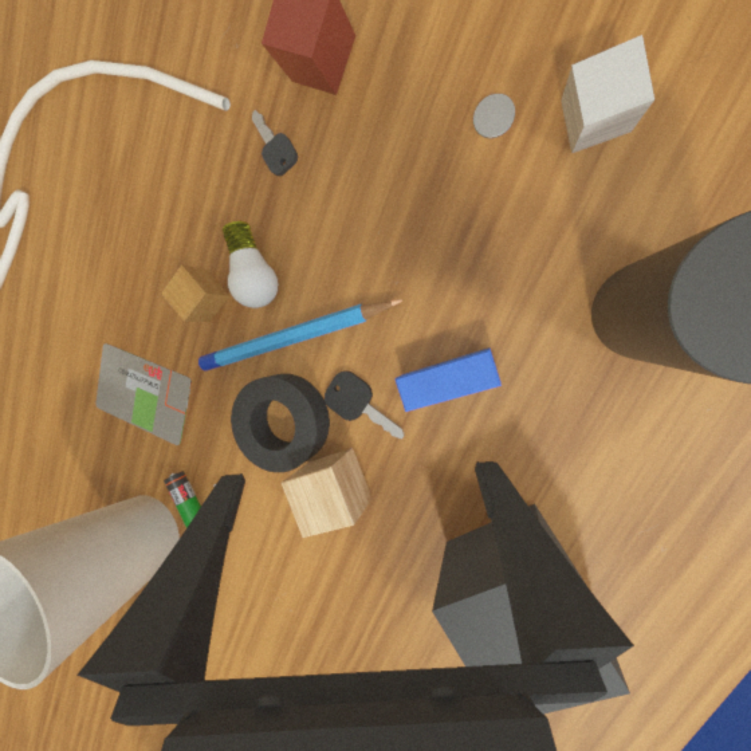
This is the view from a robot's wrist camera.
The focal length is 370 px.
<question>my fingertips and the block at [448, 380]: how far apart, in centimetres? Use a full sentence.</question>
<answer>From the end effector fingertips to the block at [448, 380] it is 8.3 cm.</answer>
<question>fingers to the bulb how far
Report lengths in centimetres. Use a full sentence.</question>
<answer>The bulb lies roughly 14.3 cm from the fingertips.</answer>
<question>how far the cylinder from gripper fingers
Report lengths in centimetres. Use a full sentence.</question>
<answer>From the fingertips, the distance to the cylinder comes to 10.8 cm.</answer>
<question>Is the roll of tape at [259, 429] further left than the gripper is? True or false?</question>
<answer>True.</answer>
<question>Check the distance from my fingertips to the key at [357, 401]. Report lengths in centimetres. Tell me briefly.</question>
<answer>Distance from the fingertips to the key at [357, 401]: 9.9 cm.</answer>
